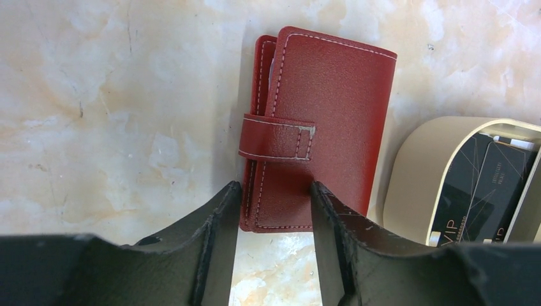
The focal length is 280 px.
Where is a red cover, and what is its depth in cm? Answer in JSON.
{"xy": [314, 120], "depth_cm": 13.8}
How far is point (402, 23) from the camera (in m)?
0.166
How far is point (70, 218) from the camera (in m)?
0.134
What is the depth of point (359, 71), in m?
0.140
